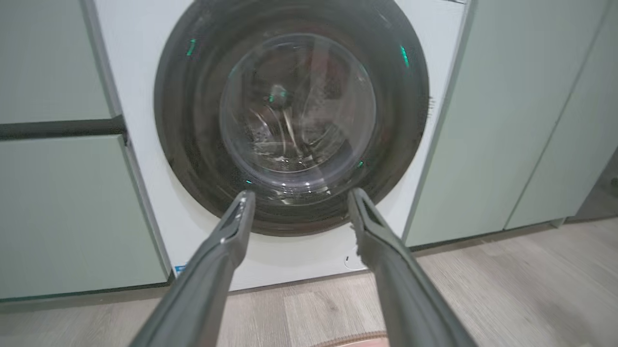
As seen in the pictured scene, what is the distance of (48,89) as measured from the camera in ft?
1.128

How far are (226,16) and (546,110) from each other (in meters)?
0.839

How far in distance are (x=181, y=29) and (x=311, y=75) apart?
0.723 ft

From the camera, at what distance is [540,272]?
0.764 metres

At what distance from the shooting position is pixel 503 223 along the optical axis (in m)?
0.819

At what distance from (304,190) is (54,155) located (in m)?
0.460

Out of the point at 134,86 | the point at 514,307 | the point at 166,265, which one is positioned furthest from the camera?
the point at 514,307

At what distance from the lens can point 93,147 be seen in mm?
400

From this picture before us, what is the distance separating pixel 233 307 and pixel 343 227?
36.5 cm

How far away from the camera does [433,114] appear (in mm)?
523

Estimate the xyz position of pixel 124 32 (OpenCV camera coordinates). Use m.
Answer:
(-0.266, -0.196, 0.329)

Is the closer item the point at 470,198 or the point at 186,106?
the point at 186,106

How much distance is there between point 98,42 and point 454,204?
34.46 inches

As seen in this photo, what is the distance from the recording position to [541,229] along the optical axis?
966 mm

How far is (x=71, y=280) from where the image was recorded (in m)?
0.520

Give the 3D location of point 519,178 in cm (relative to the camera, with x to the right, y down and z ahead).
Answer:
(67.4, 3.6, 72.9)

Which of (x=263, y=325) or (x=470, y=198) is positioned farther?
(x=470, y=198)

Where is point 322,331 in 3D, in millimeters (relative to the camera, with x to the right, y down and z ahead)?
(35, 410, 577)

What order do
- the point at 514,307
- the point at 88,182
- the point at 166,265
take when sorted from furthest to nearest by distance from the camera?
the point at 514,307 → the point at 166,265 → the point at 88,182

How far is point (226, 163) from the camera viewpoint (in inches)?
18.01

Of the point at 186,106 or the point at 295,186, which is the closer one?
the point at 186,106

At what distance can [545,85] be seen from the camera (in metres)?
0.589

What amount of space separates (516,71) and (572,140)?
42.3cm
